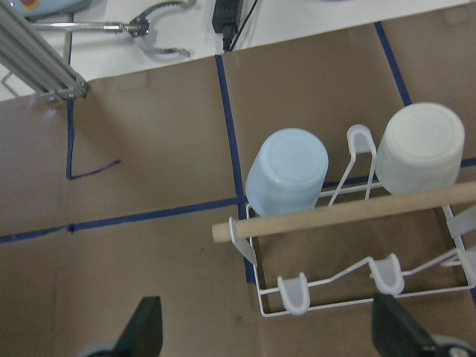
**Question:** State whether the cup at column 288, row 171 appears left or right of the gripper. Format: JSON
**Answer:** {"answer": "right"}

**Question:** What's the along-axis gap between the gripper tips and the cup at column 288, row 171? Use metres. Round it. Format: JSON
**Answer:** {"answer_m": 0.13}

